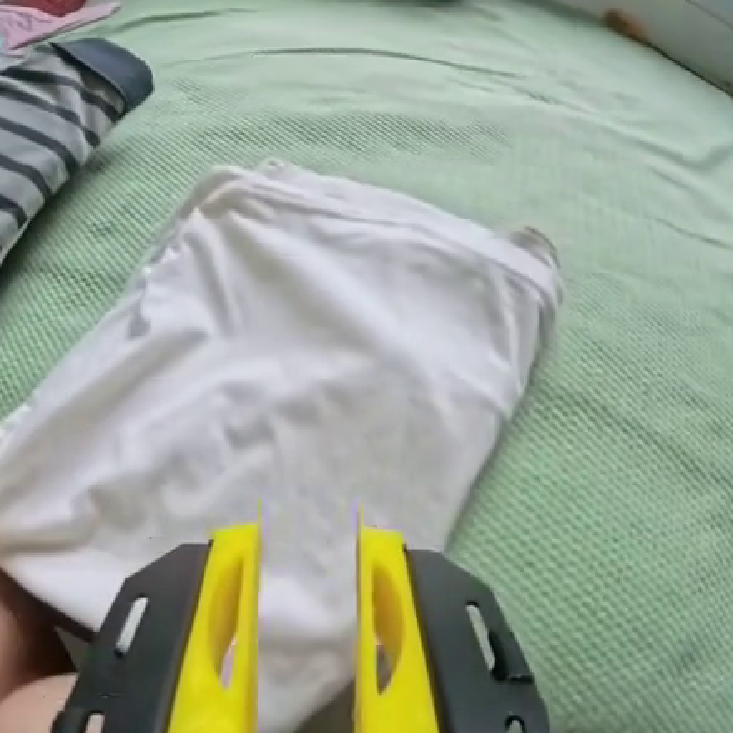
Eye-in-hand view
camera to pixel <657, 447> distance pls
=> 0.323 m.
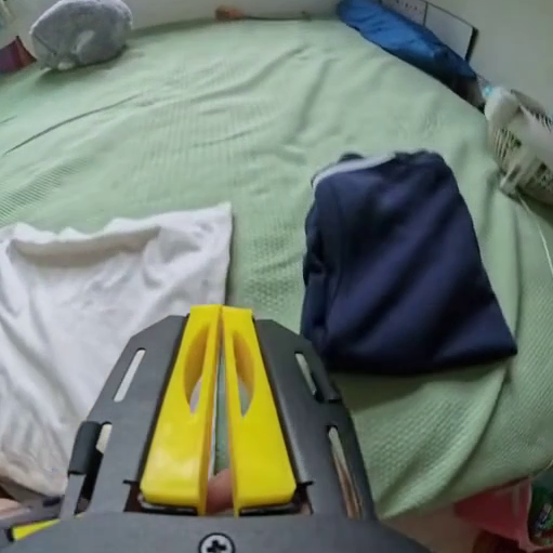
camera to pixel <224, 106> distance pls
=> 0.618 m.
